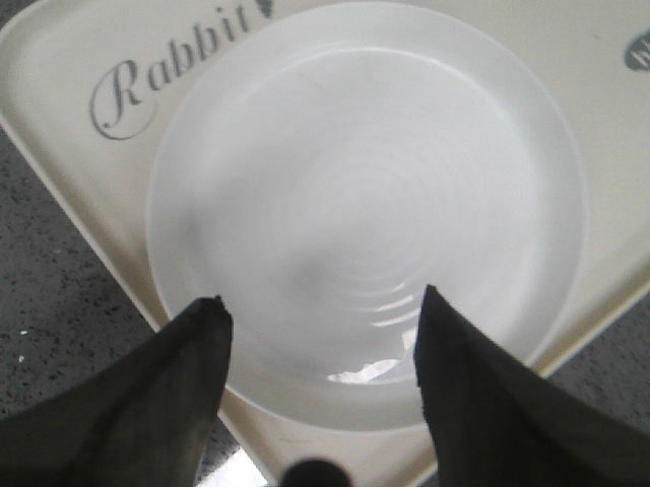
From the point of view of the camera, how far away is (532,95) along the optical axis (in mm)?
223

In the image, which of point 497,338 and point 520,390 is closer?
point 520,390

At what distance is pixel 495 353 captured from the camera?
0.091 meters

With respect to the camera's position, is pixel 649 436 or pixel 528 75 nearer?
pixel 649 436

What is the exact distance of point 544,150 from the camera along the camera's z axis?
0.226 meters

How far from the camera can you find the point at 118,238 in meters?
0.215

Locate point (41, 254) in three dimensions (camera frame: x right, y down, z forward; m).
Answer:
(-0.123, 0.014, 0.217)

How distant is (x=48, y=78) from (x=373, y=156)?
14.9 centimetres

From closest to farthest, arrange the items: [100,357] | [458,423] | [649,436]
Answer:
[649,436], [458,423], [100,357]

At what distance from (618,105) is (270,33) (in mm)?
169

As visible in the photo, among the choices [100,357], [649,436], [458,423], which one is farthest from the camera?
[100,357]

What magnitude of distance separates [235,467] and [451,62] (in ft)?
0.666

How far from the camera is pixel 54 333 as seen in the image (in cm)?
21.4

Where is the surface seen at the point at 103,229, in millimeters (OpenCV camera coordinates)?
(-95, 4, 214)

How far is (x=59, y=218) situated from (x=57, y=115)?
0.151 feet

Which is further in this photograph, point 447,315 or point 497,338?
point 497,338

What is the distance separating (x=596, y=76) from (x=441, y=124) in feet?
0.270

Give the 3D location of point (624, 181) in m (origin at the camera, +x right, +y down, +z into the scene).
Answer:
(0.142, -0.019, 0.240)

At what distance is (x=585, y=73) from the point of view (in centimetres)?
24.4

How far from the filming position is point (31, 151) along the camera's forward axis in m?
0.212

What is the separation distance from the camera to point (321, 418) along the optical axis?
20.6cm

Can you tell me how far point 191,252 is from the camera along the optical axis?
0.700 feet
